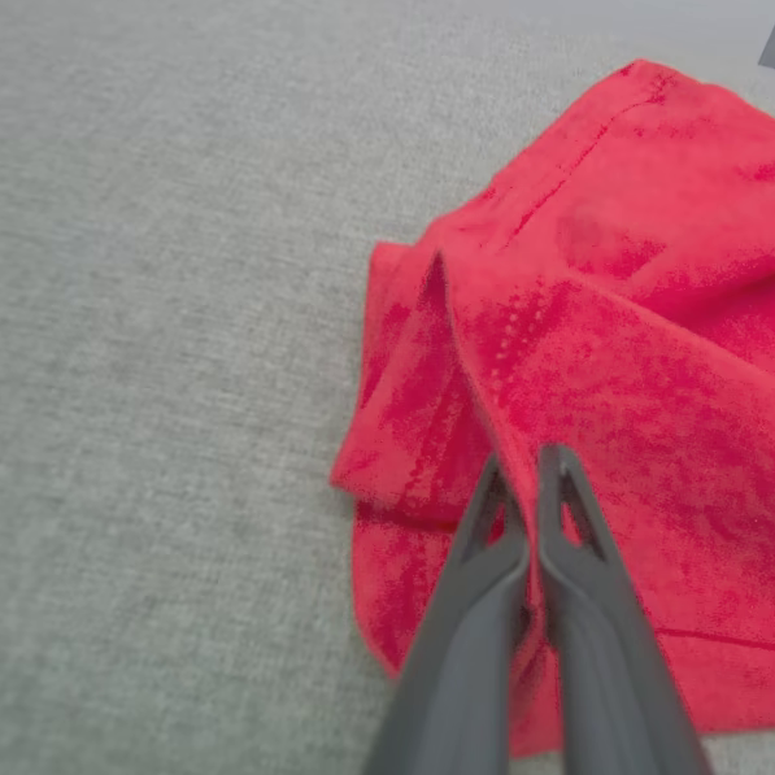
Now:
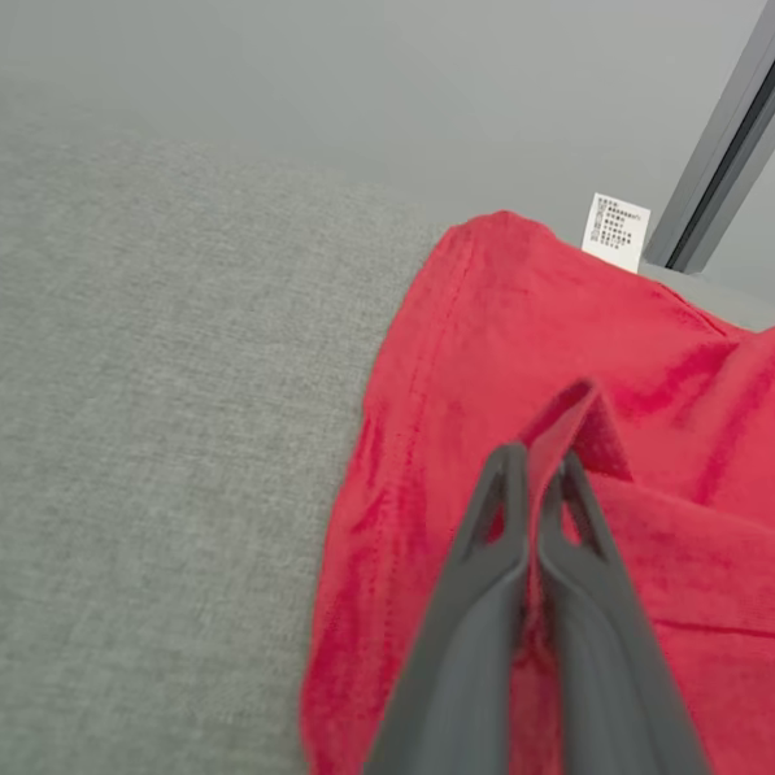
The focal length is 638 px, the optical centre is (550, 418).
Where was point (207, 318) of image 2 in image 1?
[414, 44]
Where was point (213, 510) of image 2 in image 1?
[448, 126]
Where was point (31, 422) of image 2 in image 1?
[325, 80]
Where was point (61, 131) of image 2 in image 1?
out of view
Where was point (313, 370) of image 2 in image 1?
[493, 73]
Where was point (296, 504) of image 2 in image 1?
[498, 129]
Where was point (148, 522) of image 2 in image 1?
[410, 126]
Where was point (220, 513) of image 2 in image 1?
[452, 127]
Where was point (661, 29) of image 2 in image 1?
out of view
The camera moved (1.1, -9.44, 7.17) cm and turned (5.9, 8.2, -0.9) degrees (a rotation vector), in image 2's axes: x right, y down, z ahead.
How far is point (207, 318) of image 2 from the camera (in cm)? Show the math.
In image 1: (414, 44)
Lens distortion: small
Corrected for the turn = (414, 44) rotated by (-5.9, -8.2, 0.9) degrees = (330, 112)
Parallax in y = 112 - 318 = -206 px
Pixels from centre = 112 - 418 = -306 px
Depth = (focal length * move down - pixels from centre * move ahead) / parallax = (638 * (-9.44) - (-306) * 7.17) / (-206) = (-6022.72 - (-2194.02)) / (-206) = -3828.7 / (-206) = 18.6 cm
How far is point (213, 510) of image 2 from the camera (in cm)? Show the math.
In image 1: (448, 126)
Lens distortion: small
Corrected for the turn = (448, 126) rotated by (-5.9, -8.2, 0.9) degrees = (362, 192)
Parallax in y = 192 - 510 = -318 px
Pixels from centre = 192 - 418 = -226 px
Depth = (focal length * move down - pixels from centre * move ahead) / parallax = (638 * (-9.44) - (-226) * 7.17) / (-318) = (-6022.72 - (-1620.42)) / (-318) = -4402.3 / (-318) = 13.8 cm
